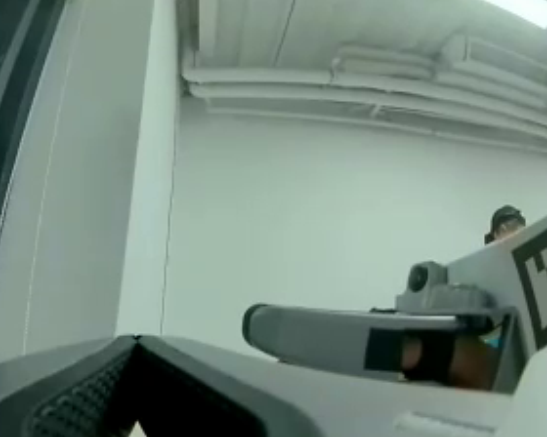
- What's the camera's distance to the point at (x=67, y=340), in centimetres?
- 34.4 cm.
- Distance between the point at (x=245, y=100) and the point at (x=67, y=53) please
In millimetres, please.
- About 1901 mm apart.
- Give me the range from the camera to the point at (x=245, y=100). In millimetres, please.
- Estimated at 2248 mm.
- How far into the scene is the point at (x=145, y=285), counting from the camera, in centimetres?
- 57.9 cm or so.
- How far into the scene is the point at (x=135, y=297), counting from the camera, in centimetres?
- That's 48.6 cm.
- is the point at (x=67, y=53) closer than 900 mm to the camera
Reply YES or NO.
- YES.
